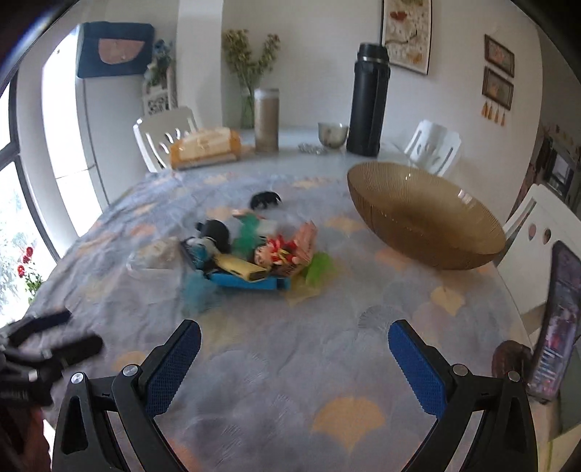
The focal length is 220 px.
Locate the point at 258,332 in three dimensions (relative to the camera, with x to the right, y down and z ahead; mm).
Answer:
(-32, 73, 201)

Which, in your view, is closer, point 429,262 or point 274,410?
point 274,410

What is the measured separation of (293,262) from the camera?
0.230m

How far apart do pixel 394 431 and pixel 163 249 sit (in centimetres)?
33.8

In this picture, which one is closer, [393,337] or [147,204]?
[393,337]

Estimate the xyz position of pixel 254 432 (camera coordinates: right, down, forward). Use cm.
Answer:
(-2.9, 13.7, 13.2)

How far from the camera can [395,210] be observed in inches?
14.46

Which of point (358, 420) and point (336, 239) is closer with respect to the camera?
point (358, 420)

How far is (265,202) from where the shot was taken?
1.159 ft

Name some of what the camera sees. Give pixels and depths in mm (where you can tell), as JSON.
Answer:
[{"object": "yellow block", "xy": [239, 269], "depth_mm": 225}, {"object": "desk", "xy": [326, 356], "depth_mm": 185}, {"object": "tall window", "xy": [14, 232]}]

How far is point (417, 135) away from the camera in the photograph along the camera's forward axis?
32.71 inches

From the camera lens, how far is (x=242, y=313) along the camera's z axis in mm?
215

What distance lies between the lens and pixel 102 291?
0.212 metres

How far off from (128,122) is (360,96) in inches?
41.43

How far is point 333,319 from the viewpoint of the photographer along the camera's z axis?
214 millimetres

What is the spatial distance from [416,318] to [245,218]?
0.237 m

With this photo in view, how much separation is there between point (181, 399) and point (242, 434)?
0.060 meters

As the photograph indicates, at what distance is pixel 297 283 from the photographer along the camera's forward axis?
24.7 centimetres
